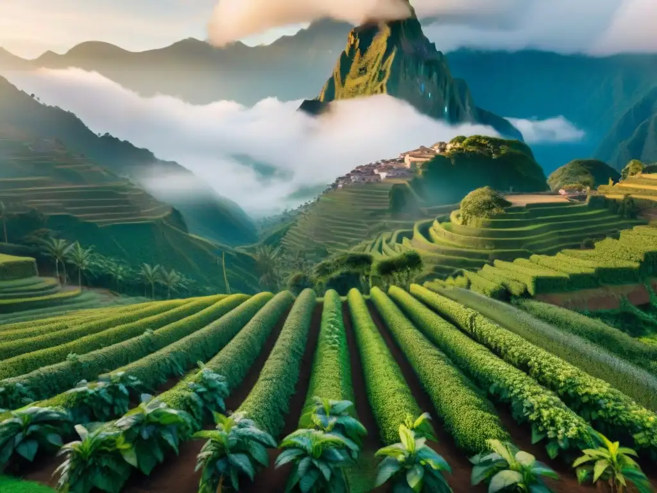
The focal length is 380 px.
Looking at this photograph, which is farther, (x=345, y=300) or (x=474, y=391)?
(x=345, y=300)

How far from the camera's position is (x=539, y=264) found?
102ft

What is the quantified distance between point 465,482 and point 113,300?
48.3 metres

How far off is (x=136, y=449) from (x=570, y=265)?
30988mm

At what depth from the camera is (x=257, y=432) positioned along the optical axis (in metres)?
6.30

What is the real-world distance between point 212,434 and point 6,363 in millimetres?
10337

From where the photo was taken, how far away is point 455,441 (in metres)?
9.32

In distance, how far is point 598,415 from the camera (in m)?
9.20

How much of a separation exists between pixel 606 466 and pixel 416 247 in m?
41.7

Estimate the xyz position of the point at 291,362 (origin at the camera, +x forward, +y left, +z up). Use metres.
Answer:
(13.42, 1.29, -4.06)

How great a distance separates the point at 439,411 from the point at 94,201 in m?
87.7

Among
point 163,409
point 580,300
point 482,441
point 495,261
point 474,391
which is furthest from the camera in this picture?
point 495,261

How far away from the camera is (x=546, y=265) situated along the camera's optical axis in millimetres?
30328

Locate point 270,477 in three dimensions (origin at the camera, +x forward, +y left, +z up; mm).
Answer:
(6797, 1031, -4094)

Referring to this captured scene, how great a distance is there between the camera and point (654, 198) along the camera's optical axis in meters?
44.1

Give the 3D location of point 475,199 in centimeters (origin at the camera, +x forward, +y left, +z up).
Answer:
(4562, -1747, 554)

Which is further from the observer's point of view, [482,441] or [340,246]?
[340,246]

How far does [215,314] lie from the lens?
74.5 ft

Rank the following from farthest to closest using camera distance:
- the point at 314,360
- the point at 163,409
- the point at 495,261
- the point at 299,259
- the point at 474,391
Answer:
1. the point at 299,259
2. the point at 495,261
3. the point at 314,360
4. the point at 474,391
5. the point at 163,409

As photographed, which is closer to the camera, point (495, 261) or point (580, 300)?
point (580, 300)

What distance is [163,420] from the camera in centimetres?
655

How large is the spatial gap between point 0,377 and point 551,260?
34.3 meters

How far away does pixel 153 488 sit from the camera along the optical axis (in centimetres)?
644
